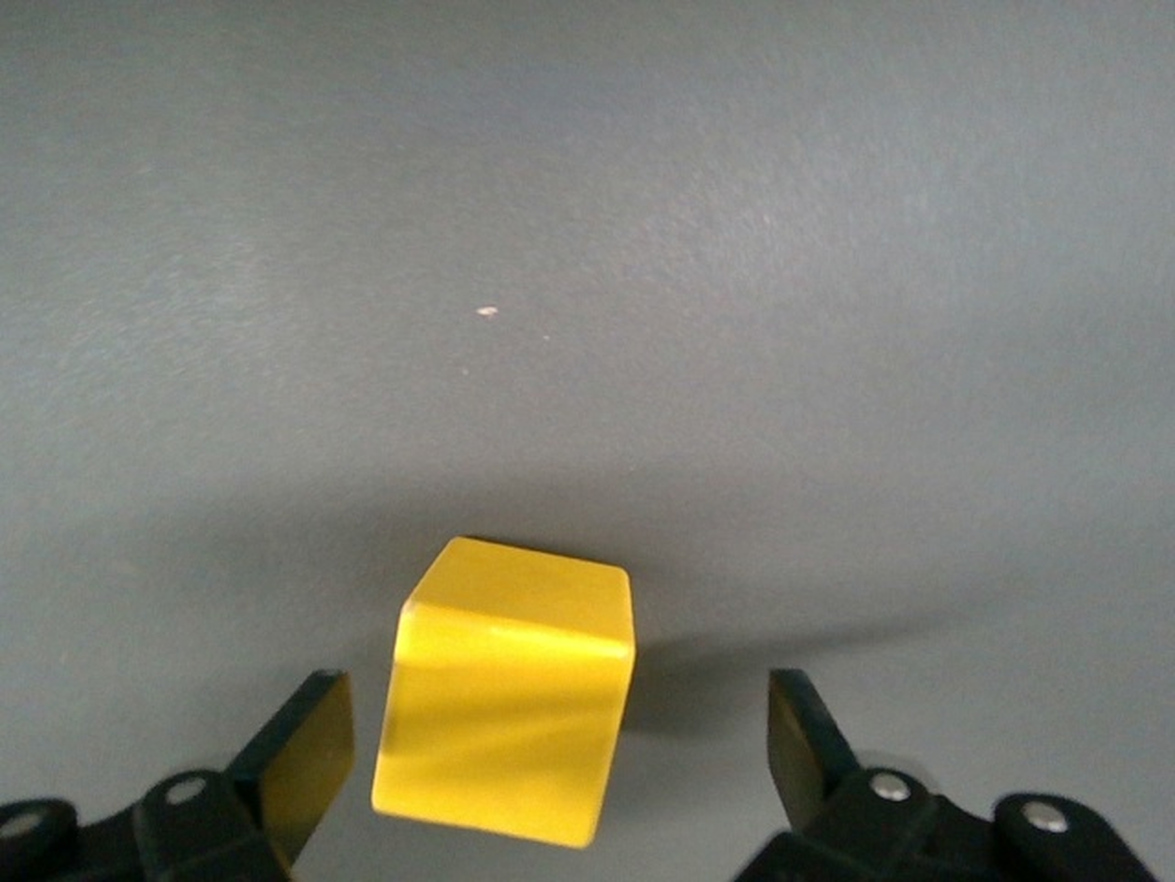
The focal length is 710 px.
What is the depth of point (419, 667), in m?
0.139
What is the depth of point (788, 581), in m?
0.192
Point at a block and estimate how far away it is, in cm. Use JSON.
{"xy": [509, 689], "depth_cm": 14.0}
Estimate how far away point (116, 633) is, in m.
0.195
